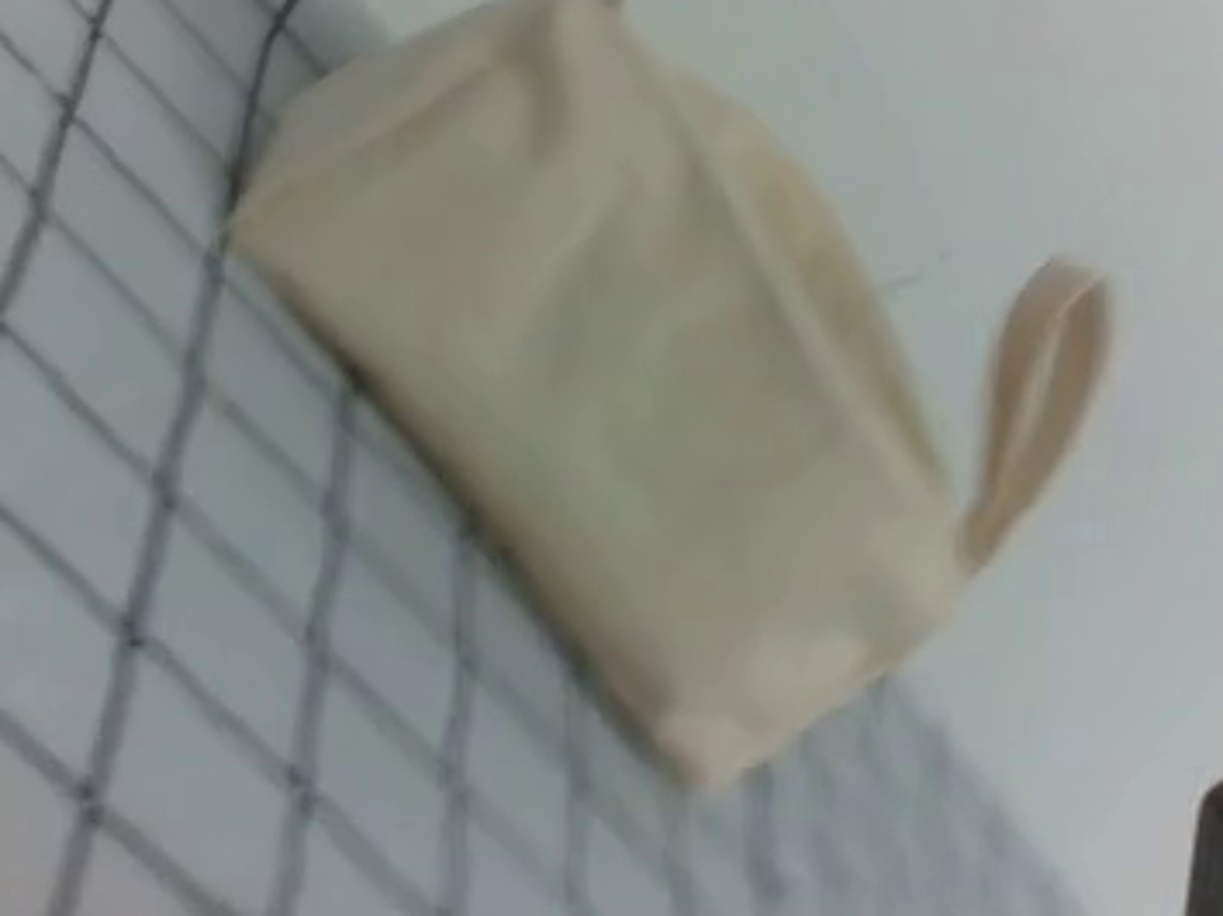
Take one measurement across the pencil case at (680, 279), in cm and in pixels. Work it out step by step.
Actual span ≈ 19.1 cm
Endpoints: (459, 15), (954, 606)
Apparent span = sqrt((954 - 459)^2 + (606 - 15)^2) = 771 px
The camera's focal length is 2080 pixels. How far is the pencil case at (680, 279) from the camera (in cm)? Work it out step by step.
Depth = focal length * actual span / apparent span = 2080 * 19.1 / 771 = 51.5 cm
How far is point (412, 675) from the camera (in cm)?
46.4
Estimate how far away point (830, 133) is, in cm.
64.0
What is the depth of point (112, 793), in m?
0.351
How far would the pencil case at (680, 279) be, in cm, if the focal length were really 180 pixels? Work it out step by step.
Depth = focal length * actual span / apparent span = 180 * 19.1 / 771 = 4.5 cm
